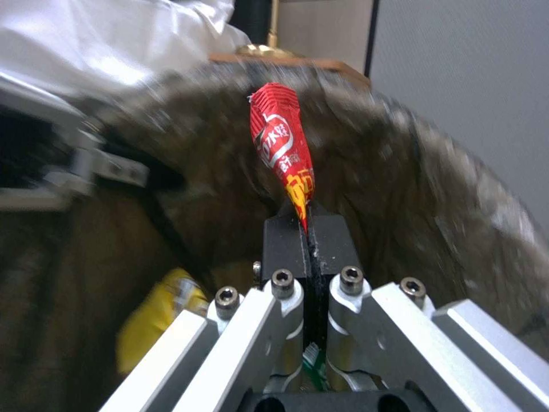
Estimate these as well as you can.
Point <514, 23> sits 65.8 centimeters from the camera.
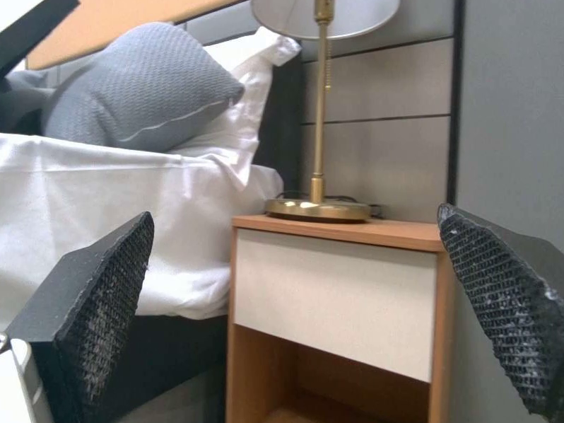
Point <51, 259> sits 46.2 centimeters from the camera.
